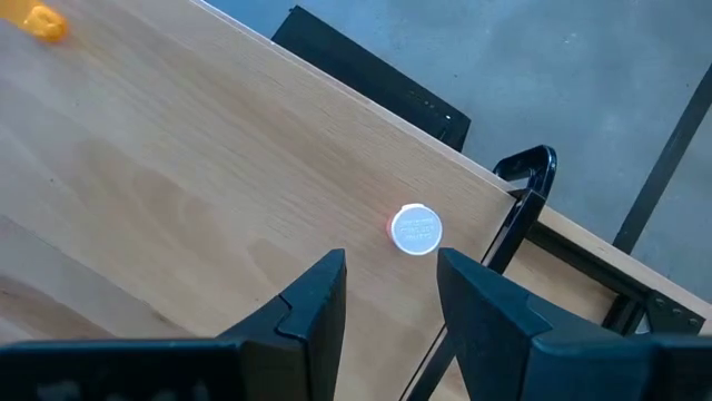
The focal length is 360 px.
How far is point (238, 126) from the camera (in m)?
0.252
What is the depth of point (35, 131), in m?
0.246
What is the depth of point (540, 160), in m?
0.377
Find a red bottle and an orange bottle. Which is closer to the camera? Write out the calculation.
Red bottle: at (417, 232), depth ≈ 18.8 cm
Orange bottle: at (46, 22), depth ≈ 24.1 cm
Depths: 18.8 < 24.1
Closer to the camera: red bottle
